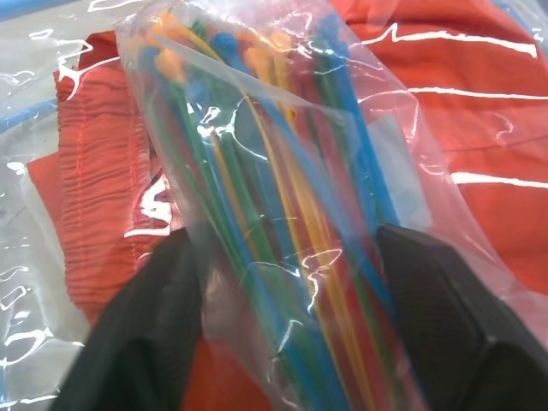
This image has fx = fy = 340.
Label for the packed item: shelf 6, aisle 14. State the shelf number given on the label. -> Shelf 6
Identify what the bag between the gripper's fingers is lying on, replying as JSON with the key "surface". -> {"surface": "orange-red fabric items in clear plastic packaging"}
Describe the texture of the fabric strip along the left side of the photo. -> Gathered and ruffled
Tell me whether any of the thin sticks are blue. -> Yes, some are blue.
Work out how far the stick bag @ (x=282, y=213) is from the camera's viewpoint. No need to be exact. -> 4 inches
Pixel (x=444, y=43) farther than pixel (x=169, y=253) by? No need to be exact. -> 2 inches
Order pixel (x=280, y=366) and pixel (x=402, y=92) by distance to the camera: which is closest? -> Pixel (x=280, y=366)
Distance of pixel (x=400, y=20) from camera < 12 inches? -> Yes
